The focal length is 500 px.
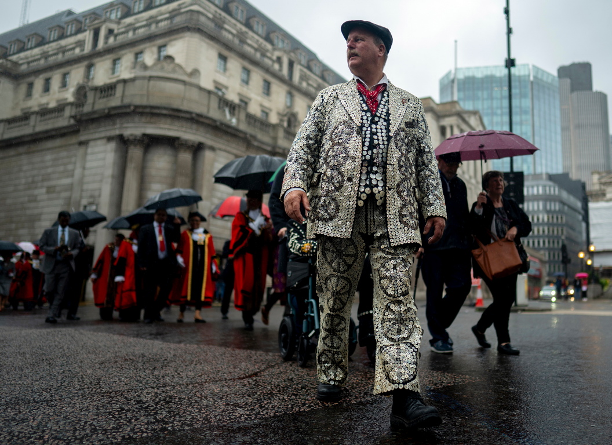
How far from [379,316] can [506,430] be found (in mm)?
788

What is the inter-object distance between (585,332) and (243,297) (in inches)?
203

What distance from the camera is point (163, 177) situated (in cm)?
2377

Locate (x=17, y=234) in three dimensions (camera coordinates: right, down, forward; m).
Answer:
(-15.99, 0.66, 27.75)

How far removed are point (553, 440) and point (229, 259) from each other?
791 cm

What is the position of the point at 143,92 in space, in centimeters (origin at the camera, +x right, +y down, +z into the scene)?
(-773, -619, 2386)

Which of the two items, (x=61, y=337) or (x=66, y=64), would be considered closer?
(x=61, y=337)

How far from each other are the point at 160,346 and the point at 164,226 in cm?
494

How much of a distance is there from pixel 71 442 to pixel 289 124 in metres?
38.4

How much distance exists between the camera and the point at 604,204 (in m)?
70.2

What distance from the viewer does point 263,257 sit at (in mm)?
8219

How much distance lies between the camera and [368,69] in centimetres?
309

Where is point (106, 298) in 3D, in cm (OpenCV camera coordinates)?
(-415, 158, 1042)

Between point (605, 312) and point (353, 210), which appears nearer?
point (353, 210)

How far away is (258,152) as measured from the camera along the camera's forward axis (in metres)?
27.4

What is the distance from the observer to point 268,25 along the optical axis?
1916 inches

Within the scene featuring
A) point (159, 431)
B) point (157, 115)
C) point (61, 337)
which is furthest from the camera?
point (157, 115)

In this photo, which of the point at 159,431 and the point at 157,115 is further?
the point at 157,115

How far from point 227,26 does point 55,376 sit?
133 feet

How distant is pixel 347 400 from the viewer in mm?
2963

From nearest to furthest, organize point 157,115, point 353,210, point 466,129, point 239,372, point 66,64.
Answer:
point 353,210
point 239,372
point 157,115
point 66,64
point 466,129

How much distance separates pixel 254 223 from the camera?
8.13 meters

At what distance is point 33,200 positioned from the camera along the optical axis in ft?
90.2
